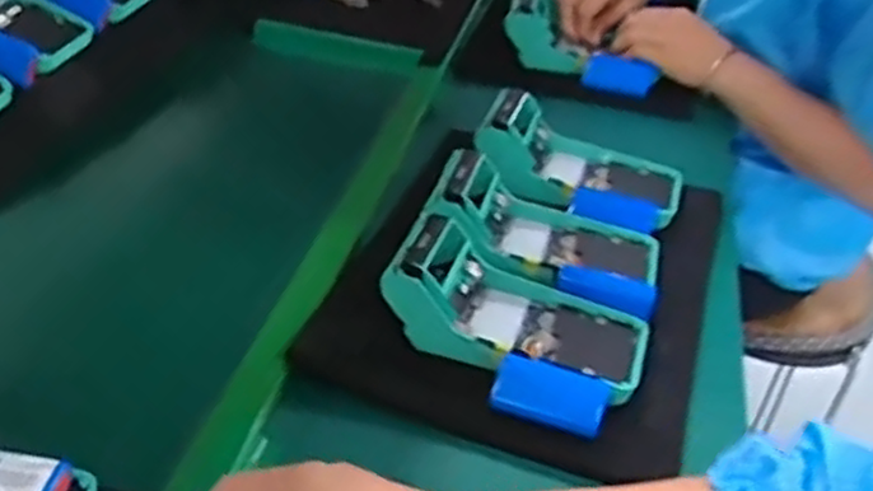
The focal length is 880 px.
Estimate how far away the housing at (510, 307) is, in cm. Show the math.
Edge pixels: (390, 262), (633, 393)
Actual span ≈ 18.2 cm
Apparent span = sqrt((633 - 390)^2 + (393 - 262)^2) = 276 px
Distance from the camera = focal length * actual span / apparent span = 880 * 18.2 / 276 = 58.0 cm
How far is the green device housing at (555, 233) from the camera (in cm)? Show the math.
Edge pixels: (434, 188), (656, 298)
Actual span ≈ 18.4 cm
Apparent span = sqrt((656 - 434)^2 + (298 - 188)^2) = 248 px
Distance from the camera = focal length * actual span / apparent span = 880 * 18.4 / 248 = 65.3 cm
